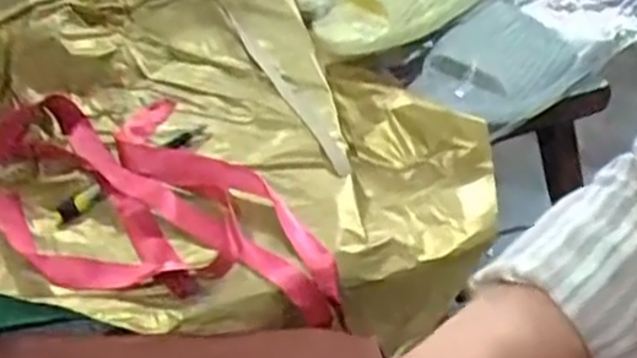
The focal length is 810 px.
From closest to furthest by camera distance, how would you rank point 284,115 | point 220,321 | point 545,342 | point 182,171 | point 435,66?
point 545,342 < point 220,321 < point 182,171 < point 284,115 < point 435,66

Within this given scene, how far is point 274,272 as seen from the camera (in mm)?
517

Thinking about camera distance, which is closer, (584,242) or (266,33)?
(584,242)

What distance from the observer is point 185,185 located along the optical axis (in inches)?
21.94

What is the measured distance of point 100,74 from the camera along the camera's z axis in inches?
27.25

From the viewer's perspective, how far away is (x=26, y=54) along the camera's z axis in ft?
2.180

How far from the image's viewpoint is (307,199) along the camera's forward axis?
0.569 meters

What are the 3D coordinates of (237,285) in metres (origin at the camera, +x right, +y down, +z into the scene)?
(-0.049, 0.065, 0.499)

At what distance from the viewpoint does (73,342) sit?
0.454m

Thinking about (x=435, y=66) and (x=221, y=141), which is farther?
(x=435, y=66)

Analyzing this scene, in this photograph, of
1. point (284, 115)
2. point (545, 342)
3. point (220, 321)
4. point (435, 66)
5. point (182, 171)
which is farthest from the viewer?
point (435, 66)

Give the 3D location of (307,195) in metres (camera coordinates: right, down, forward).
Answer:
(-0.007, 0.012, 0.573)

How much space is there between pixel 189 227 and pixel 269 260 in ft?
0.195

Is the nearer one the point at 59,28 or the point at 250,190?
the point at 250,190

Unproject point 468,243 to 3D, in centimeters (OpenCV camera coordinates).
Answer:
(11.1, 4.8, 59.6)

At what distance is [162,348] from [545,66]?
0.449 metres

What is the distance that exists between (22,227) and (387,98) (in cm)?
31.7

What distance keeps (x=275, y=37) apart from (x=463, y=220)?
25.6 cm

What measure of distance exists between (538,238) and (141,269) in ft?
0.841

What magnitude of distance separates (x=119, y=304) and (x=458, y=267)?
244mm

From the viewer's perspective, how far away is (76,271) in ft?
1.626

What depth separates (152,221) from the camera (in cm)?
53.8

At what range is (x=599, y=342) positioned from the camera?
318 mm
